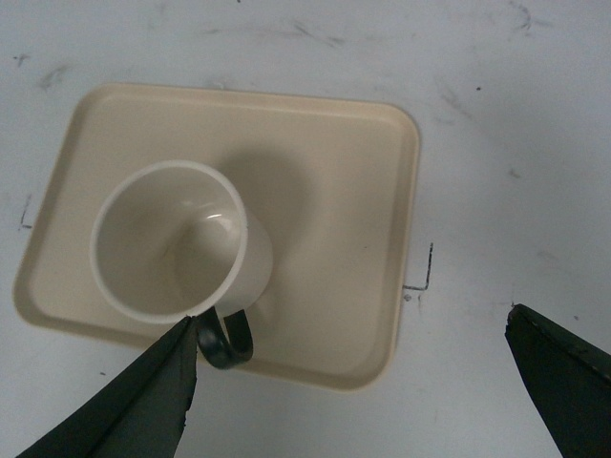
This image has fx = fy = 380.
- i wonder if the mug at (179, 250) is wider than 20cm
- no
